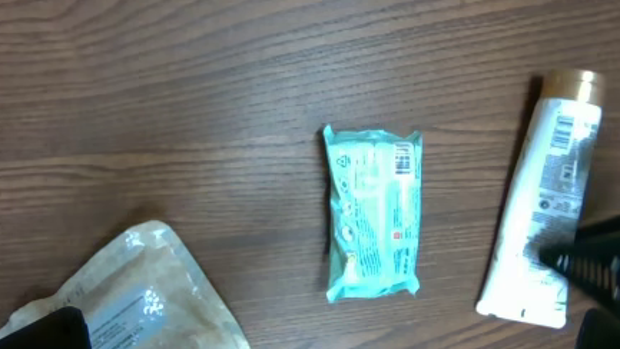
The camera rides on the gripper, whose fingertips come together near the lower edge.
**Question:** How far must the arm move sideways so the gripper is aligned with the tube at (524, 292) (millimeters)?
**Answer:** 164 millimetres right

**Question:** You're trying to reach the teal packet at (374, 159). Move left or right?
**Answer:** right

**Question:** Approach-axis distance from fingertips to the tube, please. Give it in millimeters.
**Answer:** roughly 227 millimetres

**Question:** Determine if the end effector, advanced 100 millimetres along its pointing direction, would still be short of the teal packet. Yes or no?
**Answer:** yes

